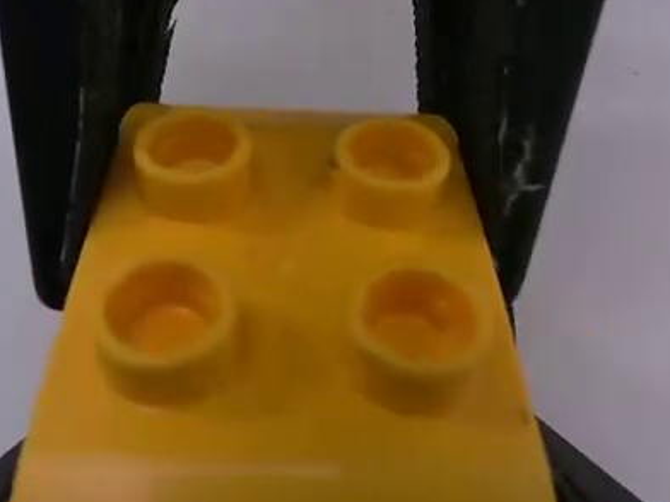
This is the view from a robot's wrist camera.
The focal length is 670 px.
In the wrist camera image, pointing straight at the yellow block at 282,422 requires the gripper to move up.
